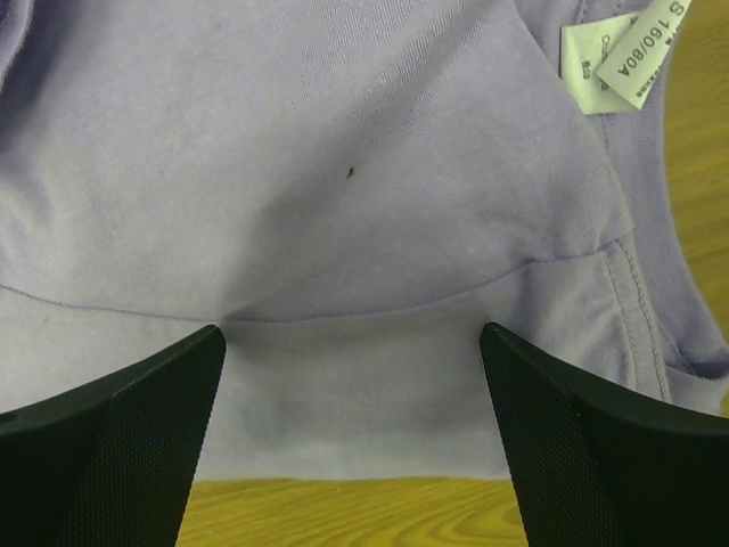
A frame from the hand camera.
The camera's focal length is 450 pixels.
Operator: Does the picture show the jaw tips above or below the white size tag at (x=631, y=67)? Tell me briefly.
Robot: The jaw tips appear below the white size tag at (x=631, y=67) in the picture.
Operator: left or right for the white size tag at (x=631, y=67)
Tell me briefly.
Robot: The white size tag at (x=631, y=67)? right.
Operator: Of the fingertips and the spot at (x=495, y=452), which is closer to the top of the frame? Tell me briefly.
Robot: The fingertips are closer to the top edge than the spot at (x=495, y=452).
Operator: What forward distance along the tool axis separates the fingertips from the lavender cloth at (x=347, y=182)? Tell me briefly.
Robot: About 3.3 centimeters, forward only.
